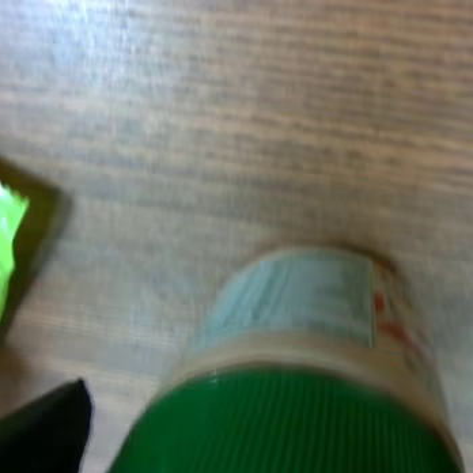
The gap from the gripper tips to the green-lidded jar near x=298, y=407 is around 1.2 in.
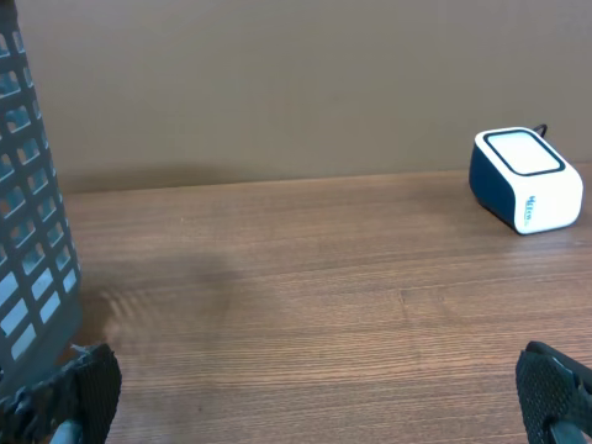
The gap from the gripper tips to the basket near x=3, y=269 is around 9.9 in.
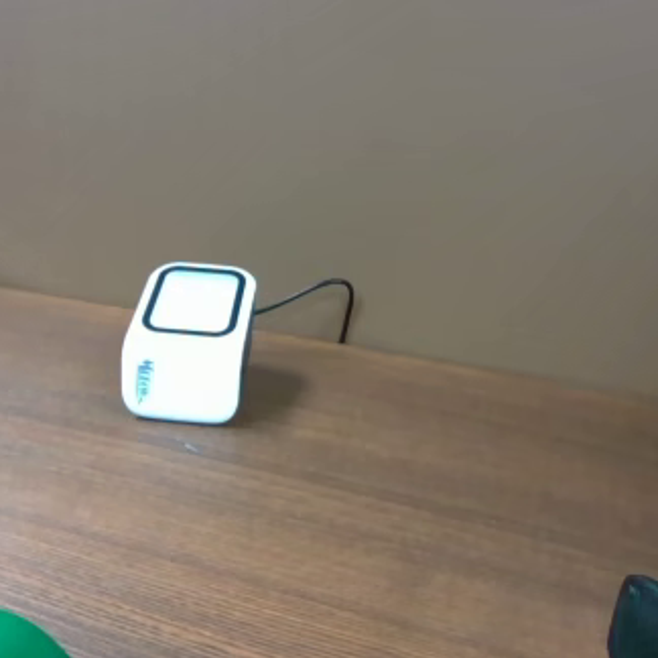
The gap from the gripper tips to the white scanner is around 15.5 in.
